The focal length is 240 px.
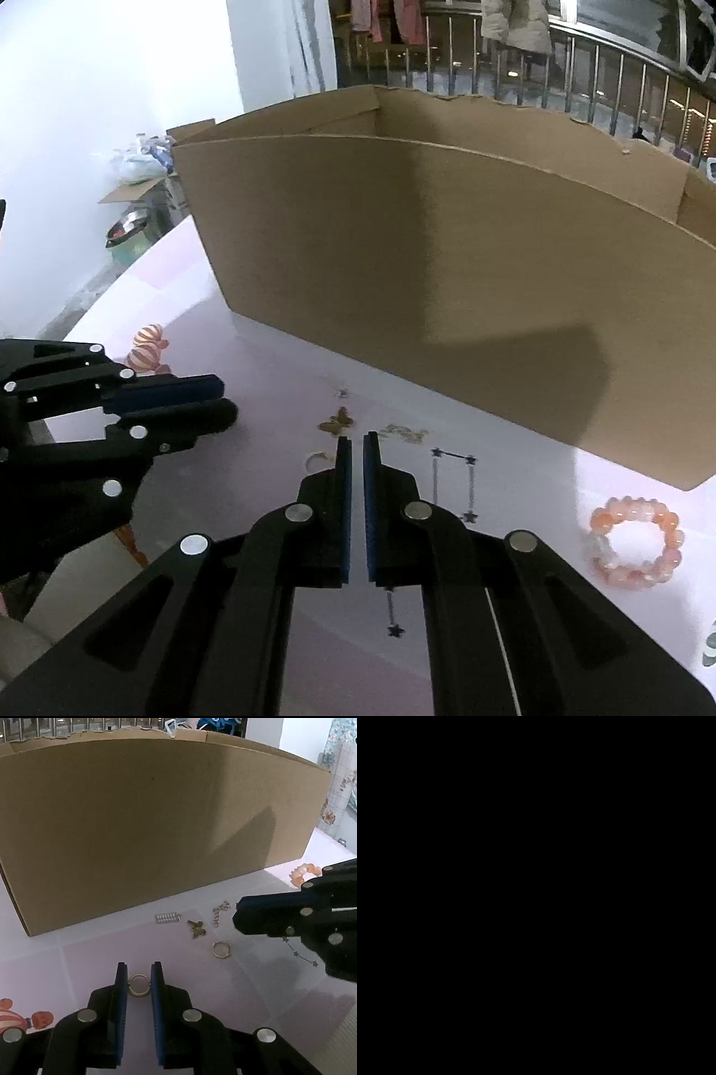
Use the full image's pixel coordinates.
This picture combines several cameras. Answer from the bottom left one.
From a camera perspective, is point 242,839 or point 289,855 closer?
point 242,839

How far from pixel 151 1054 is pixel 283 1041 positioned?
6.7 centimetres

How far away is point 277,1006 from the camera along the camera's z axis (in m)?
0.129

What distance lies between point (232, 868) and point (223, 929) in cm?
6.2

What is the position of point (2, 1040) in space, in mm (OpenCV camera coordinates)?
(-53, 44, 50)

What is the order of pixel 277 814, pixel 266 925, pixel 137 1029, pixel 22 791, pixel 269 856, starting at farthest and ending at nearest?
1. pixel 269 856
2. pixel 277 814
3. pixel 266 925
4. pixel 137 1029
5. pixel 22 791

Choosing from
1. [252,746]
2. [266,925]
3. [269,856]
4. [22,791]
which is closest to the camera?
[22,791]

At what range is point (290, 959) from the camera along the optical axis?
158 mm

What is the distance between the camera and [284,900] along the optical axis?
0.131 meters

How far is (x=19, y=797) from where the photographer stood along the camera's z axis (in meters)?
0.084

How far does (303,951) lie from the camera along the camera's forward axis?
166 millimetres

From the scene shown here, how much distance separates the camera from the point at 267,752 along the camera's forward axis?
0.854ft

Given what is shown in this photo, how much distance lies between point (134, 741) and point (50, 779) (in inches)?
1.64

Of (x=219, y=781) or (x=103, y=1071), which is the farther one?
(x=219, y=781)

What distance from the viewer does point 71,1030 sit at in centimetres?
6.2

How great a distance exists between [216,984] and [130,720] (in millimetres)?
2500

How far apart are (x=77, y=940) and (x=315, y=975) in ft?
0.556

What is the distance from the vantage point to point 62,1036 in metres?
0.059

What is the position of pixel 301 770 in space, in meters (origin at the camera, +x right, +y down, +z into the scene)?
(0.108, -0.105, 0.165)

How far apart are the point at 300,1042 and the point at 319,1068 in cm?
2.3

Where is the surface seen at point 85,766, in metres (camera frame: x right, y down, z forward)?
(-0.039, -0.059, 0.091)

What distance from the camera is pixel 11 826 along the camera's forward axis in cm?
9.0

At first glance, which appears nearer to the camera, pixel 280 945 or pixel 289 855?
pixel 280 945
